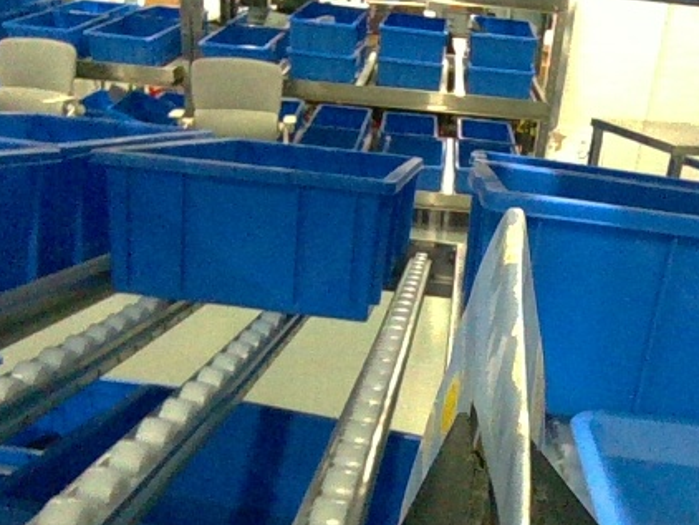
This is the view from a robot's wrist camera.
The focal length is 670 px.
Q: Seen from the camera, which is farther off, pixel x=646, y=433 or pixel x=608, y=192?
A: pixel x=608, y=192
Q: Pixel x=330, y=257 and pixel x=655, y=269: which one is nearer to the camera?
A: pixel x=655, y=269
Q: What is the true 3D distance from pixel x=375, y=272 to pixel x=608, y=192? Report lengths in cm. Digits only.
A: 31.2
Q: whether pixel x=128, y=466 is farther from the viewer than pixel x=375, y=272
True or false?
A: false
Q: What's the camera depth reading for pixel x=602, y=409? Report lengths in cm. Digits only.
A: 50.2
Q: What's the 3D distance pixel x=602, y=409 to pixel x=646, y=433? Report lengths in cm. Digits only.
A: 3.7
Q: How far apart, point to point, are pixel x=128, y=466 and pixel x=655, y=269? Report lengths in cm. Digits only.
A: 39.7
